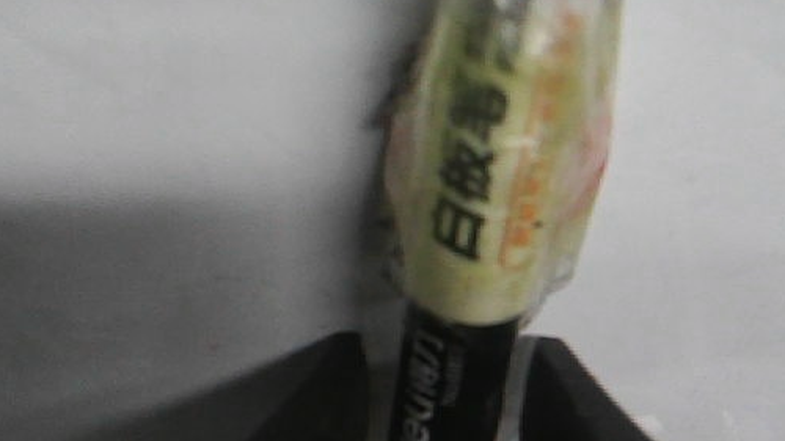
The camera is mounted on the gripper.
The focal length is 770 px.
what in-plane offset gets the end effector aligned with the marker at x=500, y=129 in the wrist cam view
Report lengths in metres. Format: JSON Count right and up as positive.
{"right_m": 0.006, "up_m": 0.049}
